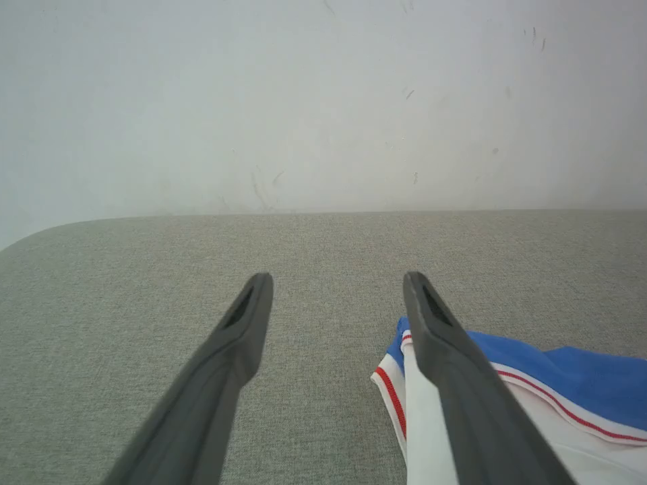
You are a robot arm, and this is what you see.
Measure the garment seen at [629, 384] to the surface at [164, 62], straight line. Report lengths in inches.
The distance is about 23.3 in.

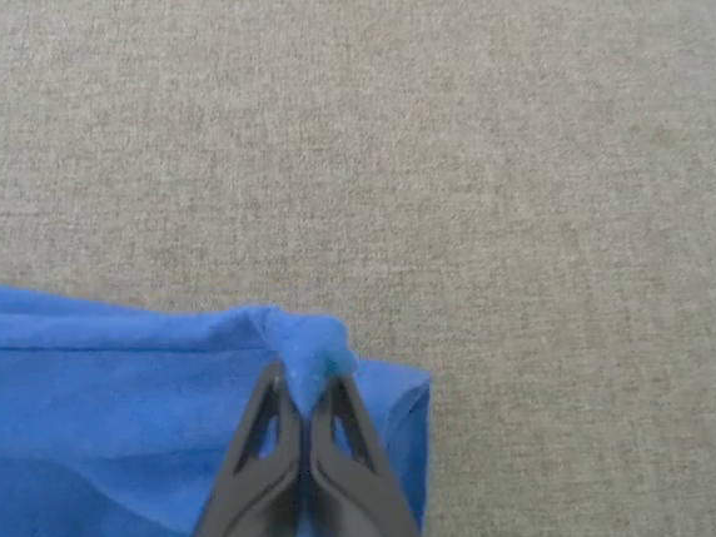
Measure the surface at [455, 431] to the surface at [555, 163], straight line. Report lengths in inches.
The distance is about 3.9 in.

